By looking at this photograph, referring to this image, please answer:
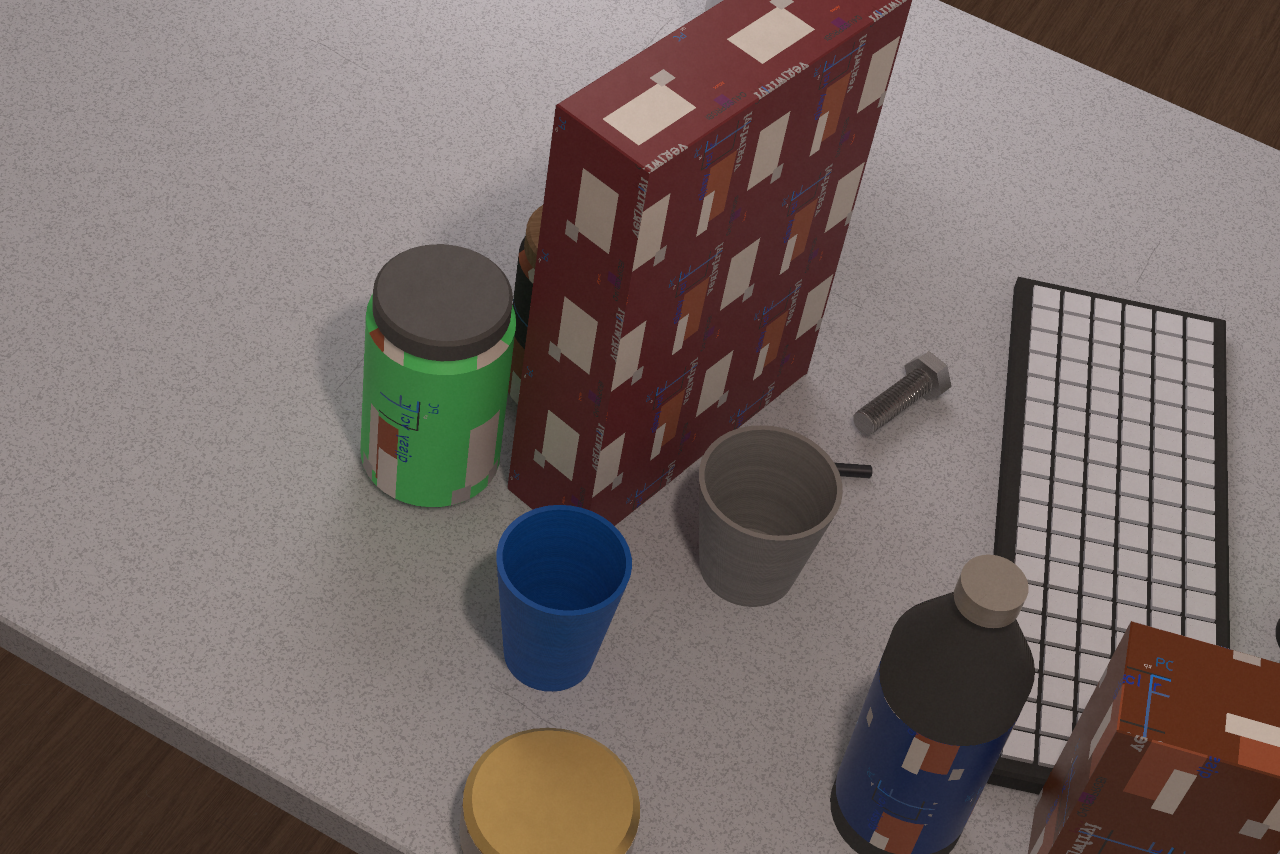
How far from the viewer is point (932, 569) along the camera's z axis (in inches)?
46.63

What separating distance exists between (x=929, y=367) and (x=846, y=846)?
0.31m

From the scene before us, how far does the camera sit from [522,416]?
44.50 inches

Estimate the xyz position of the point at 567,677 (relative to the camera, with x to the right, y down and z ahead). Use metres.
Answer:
(-0.037, 0.127, 1.093)

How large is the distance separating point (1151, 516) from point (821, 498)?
20.7 centimetres

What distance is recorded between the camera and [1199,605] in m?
1.17

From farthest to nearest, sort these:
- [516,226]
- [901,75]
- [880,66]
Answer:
[901,75] → [516,226] → [880,66]

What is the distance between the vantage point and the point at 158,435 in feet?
3.86

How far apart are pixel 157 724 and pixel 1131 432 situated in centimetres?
57.1

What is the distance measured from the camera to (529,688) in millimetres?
1103

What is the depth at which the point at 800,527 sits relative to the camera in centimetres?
115.8

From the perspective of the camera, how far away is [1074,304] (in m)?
1.31

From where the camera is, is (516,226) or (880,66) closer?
(880,66)

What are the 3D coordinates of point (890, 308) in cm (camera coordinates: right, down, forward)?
(15.2, -7.2, 130.8)

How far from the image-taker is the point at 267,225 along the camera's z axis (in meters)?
1.29

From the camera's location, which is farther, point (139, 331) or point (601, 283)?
point (139, 331)

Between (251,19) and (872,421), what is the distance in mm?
499
